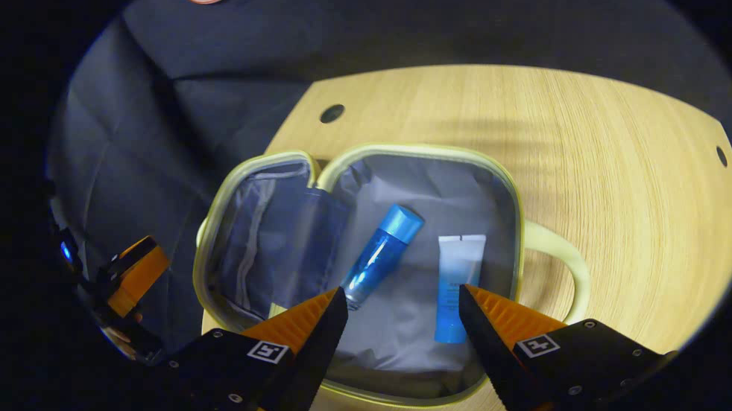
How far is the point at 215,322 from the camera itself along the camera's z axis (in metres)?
0.240

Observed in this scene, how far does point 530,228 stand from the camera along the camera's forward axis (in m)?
0.183

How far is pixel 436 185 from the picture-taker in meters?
0.261

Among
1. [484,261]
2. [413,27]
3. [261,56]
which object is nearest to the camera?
[484,261]

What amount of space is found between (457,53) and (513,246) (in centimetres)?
37.3

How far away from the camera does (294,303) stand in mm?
215

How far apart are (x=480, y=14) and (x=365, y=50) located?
0.223m

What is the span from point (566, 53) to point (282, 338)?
0.515m

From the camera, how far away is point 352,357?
0.747 ft

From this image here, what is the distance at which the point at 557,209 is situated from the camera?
0.715 ft

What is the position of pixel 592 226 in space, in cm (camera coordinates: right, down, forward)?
(26.2, 3.6, 18.8)

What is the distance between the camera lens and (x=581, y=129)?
8.87 inches

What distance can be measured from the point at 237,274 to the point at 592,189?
50.4cm

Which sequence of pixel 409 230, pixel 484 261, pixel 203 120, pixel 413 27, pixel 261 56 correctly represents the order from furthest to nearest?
pixel 203 120, pixel 261 56, pixel 413 27, pixel 409 230, pixel 484 261

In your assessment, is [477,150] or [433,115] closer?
[477,150]

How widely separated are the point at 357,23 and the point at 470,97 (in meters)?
0.241

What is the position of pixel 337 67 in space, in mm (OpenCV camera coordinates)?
(-70, -328, 429)

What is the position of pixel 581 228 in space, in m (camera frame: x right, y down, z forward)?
(0.247, 0.038, 0.194)

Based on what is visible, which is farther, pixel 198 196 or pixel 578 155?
pixel 198 196

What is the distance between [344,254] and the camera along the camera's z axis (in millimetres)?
278

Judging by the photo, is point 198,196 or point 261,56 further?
point 198,196

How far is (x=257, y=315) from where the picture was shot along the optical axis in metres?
0.272

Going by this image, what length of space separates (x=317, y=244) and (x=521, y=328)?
213 mm
